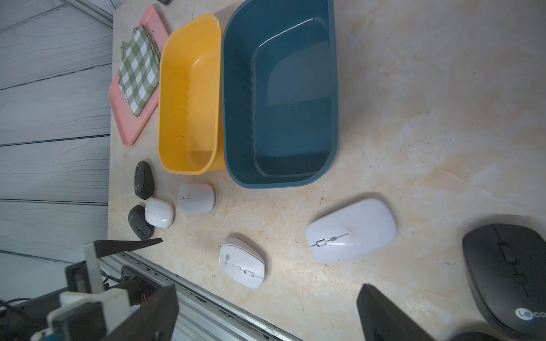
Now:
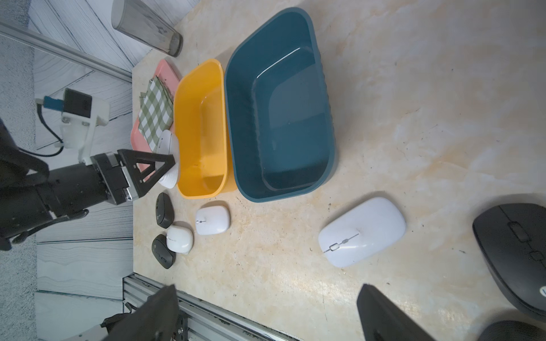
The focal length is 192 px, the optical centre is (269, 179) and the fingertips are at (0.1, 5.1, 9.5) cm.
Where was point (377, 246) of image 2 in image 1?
[364, 247]
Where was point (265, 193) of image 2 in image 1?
[256, 178]
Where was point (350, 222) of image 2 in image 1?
[341, 219]
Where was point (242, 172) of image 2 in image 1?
[233, 152]
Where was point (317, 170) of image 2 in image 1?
[314, 162]
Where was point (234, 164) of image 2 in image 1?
[224, 142]
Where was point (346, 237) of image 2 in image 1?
[335, 235]
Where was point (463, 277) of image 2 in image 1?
[442, 287]
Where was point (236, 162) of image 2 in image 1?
[227, 140]
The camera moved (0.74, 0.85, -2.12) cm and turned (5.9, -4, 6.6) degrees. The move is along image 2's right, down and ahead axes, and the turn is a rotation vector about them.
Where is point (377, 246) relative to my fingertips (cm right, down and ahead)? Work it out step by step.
Match in image 1: (364, 247)
Lens distortion: small
Without the rotation = (364, 247) rotated by (-5.9, 4, -6.6) degrees = (395, 260)
Shift in x = 395 − 377 = 18 px
Pixels from centre = 395 − 269 = 126 px
Depth = (focal length × move right − pixels from centre × move ahead) / shift = (192 × 0.74 − 126 × (-2.12)) / 18 = (142.08 − (-267.12)) / 18 = 409.2 / 18 = 22.7 cm
Right of the camera ≈ 12.8 cm
Down from the camera ≈ 7.4 cm
Offset = (right, down, depth) − fingertips = (12.8, 7.4, 22.7) − (0.1, 5.1, 9.5) = (12.7, 2.3, 13.2) cm
Would closing now pinch that exact spot? no
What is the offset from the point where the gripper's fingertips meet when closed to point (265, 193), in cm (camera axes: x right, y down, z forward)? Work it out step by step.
Match in image 1: (256, 178)
Lens distortion: small
Without the rotation = (256, 178) rotated by (-5.9, 4, -6.6) degrees = (270, 199)
Shift in y = 199 − 193 = 6 px, too small to triangulate
Depth by eye ≈ 31.6 cm
Right of the camera ≈ -0.6 cm
Down from the camera ≈ 2.1 cm
Offset = (right, down, depth) − fingertips = (-0.6, 2.1, 31.6) − (0.1, 5.1, 9.5) = (-0.7, -3.0, 22.1) cm
Would closing now pinch that exact spot? no
